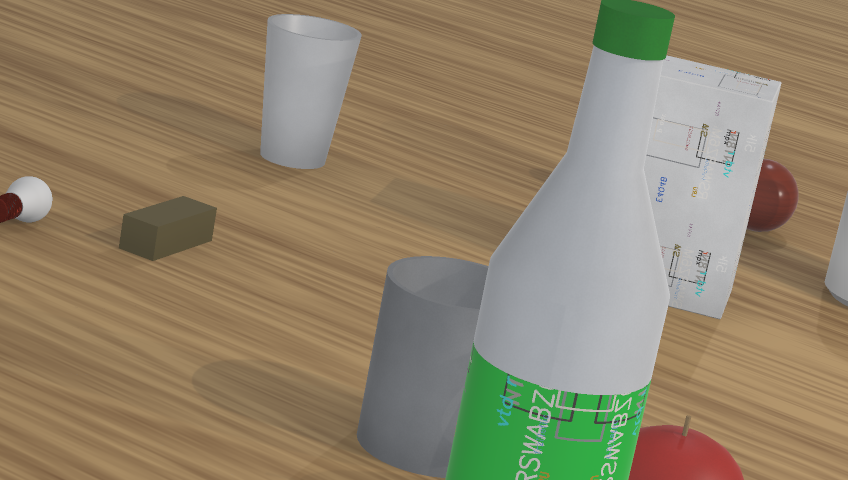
For the bottle near (576, 287) and the cup near (304, 87), which is farther from the camera?
The cup
For the spot at pixel (112, 162) and the spot at pixel (672, 472), which is farther from the camera?
The spot at pixel (112, 162)
For the spot at pixel (613, 397) and the block near (167, 228), which is farther from the camera?
The block near (167, 228)
For the spot at pixel (782, 333) and the spot at pixel (42, 338), which is farther from the camera?
The spot at pixel (782, 333)
Please tell me the depth of the bulb near (26, 200) as seen from the camera.
1.36 m
what's the real distance the bottle near (576, 287) to the block near (167, 228)
0.56 m
how far away is the spot at pixel (842, 264) from the camera in this shot
1.52 m
